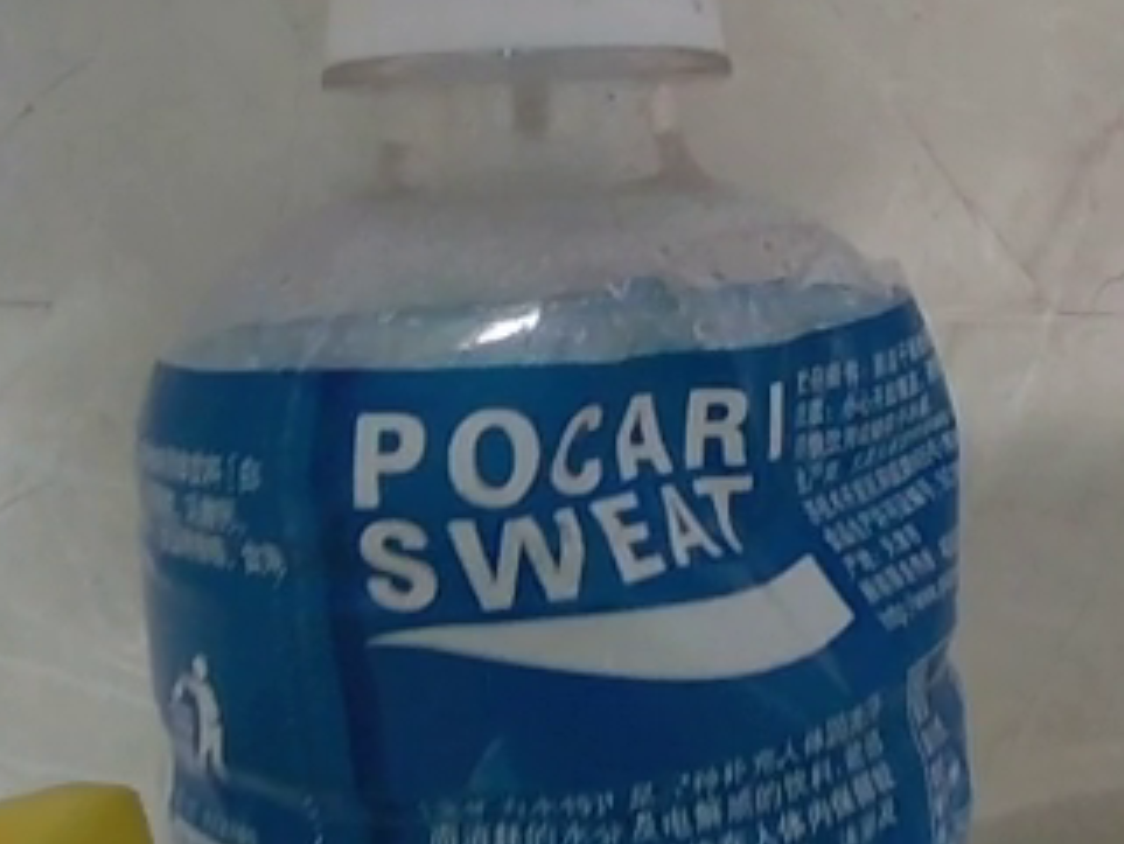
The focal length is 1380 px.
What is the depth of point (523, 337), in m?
0.089
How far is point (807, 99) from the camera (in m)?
0.146
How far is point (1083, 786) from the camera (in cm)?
16.1
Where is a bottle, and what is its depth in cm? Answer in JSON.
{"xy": [547, 474], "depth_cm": 8.7}
